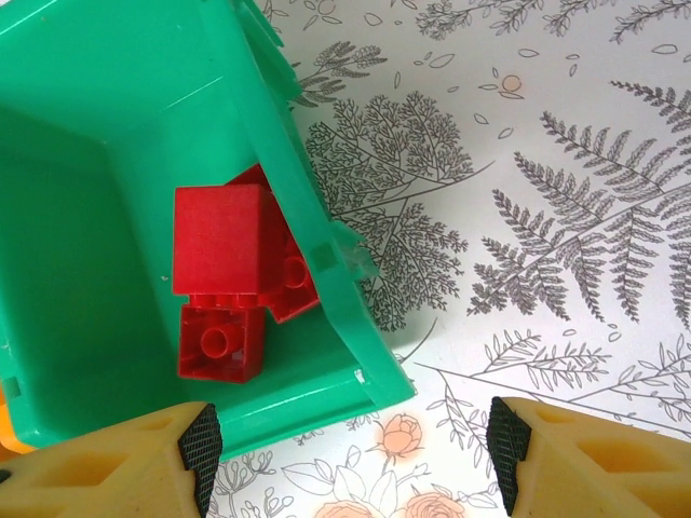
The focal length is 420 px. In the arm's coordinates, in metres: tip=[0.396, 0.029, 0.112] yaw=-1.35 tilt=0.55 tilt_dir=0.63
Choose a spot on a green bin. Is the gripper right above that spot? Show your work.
Green bin: pixel (77, 162)
Going straight down, the gripper lands at: (386, 373)
Gap right in the image ~ -0.150 m
Gap up in the image ~ 0.090 m
Image right, in the arm's axes = (cos(yaw), sin(yaw)) = (cos(-1.35), sin(-1.35)) = (0.219, -0.976)
Image up, in the arm's axes = (-sin(yaw), cos(yaw)) = (0.976, 0.219)
Move = gap right * image right + gap up * image up = -0.150 * (0.219, -0.976) + 0.090 * (0.976, 0.219) = (0.055, 0.166) m
New position = tip + move = (0.396, 0.029) + (0.055, 0.166) = (0.451, 0.195) m
Length of the move = sqrt(0.055**2 + 0.166**2) = 0.175 m
Lined up (within 0.02 m)? 0.175 >= 0.02, so no
